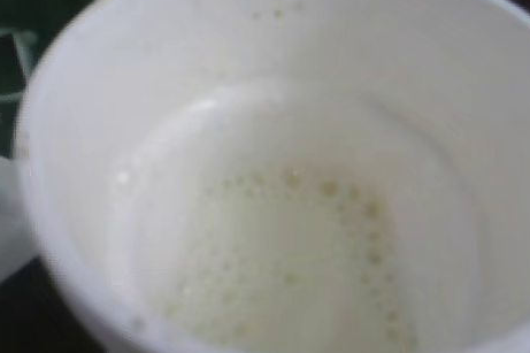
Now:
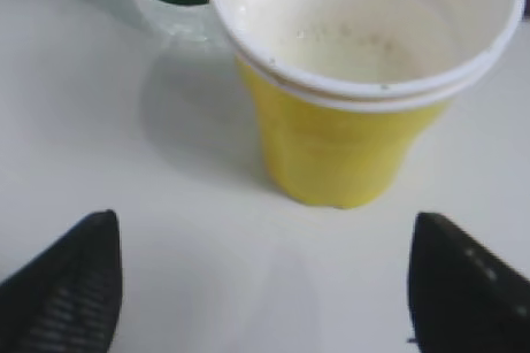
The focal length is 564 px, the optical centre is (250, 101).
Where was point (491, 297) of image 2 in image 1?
on the gripper
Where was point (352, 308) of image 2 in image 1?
out of view
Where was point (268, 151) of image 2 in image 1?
out of view
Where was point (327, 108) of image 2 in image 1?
out of view
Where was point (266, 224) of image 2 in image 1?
out of view
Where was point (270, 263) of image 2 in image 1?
out of view
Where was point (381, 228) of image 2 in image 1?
out of view
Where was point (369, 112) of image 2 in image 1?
out of view
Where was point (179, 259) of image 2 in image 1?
out of view
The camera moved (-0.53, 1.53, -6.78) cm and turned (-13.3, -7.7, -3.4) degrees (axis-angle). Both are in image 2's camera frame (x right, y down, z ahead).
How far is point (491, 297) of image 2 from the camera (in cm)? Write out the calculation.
Match in image 1: it moves with the camera, so can't triangulate
Depth ≈ 8.2 cm
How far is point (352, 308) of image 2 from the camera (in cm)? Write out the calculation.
Match in image 1: out of view, so can't triangulate
Depth ≈ 16.6 cm
